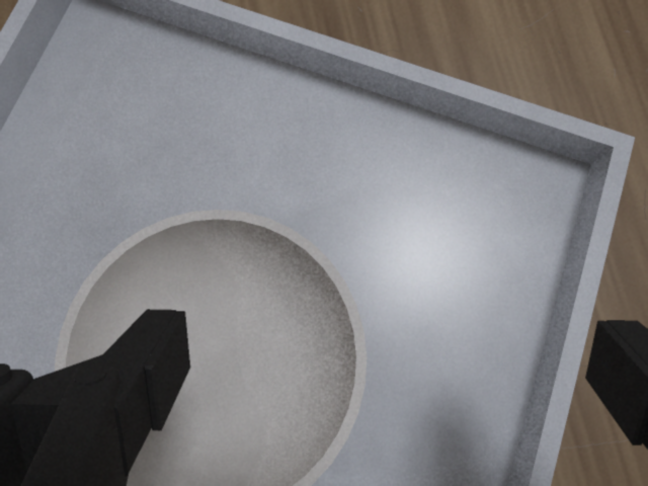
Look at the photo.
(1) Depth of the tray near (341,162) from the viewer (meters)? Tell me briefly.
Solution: Approximately 0.198 m.
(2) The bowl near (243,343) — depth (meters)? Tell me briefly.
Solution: 0.178 m or so.
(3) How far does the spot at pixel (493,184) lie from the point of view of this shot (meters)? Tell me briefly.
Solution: The spot at pixel (493,184) sits about 0.197 m away.
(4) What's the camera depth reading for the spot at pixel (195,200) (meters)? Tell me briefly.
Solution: About 0.194 m from the camera.
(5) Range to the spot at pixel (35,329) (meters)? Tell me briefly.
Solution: Maybe 0.182 m.
